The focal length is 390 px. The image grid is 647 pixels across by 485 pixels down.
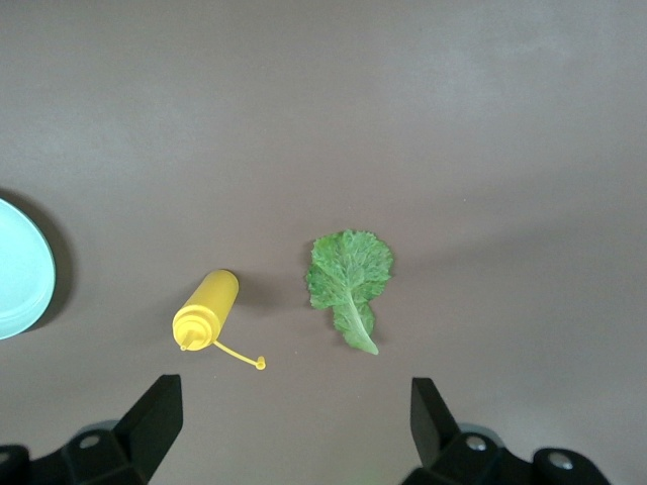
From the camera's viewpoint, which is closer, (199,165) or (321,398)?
(199,165)

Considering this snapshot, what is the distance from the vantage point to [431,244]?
53.6cm

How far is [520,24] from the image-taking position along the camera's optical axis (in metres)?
0.479

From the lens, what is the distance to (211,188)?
498mm

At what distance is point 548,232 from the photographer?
1.784ft

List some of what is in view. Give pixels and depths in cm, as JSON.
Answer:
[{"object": "mint-green plate", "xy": [15, 267], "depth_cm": 49.6}, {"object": "ruffled green lettuce leaf", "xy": [349, 274], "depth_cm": 51.7}, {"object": "yellow squeeze bottle", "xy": [207, 308], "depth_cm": 39.5}]

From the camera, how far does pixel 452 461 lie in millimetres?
98

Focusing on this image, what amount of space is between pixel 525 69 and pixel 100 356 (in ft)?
2.239

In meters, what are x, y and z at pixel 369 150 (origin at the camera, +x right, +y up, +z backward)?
(0.056, 0.121, -0.501)

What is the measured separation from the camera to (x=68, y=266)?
0.508 metres

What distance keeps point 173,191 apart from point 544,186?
1.614ft

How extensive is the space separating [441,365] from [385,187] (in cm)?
27.9

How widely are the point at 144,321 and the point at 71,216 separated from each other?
165 millimetres

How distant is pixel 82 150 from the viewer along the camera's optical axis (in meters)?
0.477

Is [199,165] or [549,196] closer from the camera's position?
[199,165]

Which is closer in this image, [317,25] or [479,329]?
[317,25]

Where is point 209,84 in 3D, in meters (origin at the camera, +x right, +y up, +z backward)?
(-0.140, 0.193, -0.470)

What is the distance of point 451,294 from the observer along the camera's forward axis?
1.820 ft
